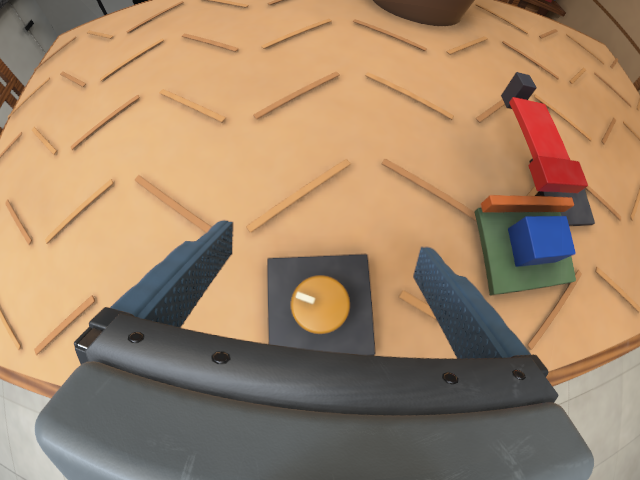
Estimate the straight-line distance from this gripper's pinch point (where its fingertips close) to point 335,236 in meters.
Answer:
0.212

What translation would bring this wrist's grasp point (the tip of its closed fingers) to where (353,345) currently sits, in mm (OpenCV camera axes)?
(36, 121, 149)

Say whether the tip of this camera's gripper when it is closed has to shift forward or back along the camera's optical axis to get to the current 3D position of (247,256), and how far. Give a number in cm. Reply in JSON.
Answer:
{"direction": "forward", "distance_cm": 20.0}

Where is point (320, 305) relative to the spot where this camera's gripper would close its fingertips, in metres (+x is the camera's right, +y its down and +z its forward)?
(-0.004, 0.067, 0.136)

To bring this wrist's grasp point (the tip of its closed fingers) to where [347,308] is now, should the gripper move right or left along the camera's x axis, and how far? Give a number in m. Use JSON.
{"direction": "right", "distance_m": 0.027}

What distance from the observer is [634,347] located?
1.192 feet

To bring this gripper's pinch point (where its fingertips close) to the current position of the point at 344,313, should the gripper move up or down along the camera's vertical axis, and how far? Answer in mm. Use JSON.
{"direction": "down", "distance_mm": 76}

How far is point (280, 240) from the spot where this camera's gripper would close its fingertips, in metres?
0.216

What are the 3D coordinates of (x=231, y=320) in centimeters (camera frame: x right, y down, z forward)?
(-11.6, 10.5, 38.1)

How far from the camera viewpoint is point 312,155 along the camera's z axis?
0.459 metres

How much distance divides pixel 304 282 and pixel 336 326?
0.205ft

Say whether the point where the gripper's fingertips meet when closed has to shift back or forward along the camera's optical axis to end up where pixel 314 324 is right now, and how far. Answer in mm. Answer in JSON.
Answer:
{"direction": "forward", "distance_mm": 130}

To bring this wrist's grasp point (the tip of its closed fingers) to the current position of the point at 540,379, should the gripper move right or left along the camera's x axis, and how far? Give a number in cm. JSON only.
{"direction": "right", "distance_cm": 6.1}

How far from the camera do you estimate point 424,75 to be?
0.526 m

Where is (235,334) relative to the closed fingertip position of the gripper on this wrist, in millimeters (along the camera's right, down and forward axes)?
(-114, 115, 168)

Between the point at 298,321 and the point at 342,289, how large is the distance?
6.2cm

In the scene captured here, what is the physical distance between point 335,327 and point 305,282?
0.062m

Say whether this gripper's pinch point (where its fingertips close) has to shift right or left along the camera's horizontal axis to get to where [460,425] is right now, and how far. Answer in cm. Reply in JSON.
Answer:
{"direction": "right", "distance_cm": 2.6}

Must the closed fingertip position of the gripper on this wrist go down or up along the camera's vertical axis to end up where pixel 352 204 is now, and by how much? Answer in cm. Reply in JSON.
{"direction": "up", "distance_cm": 5.7}

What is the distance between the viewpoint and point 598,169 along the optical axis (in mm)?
477
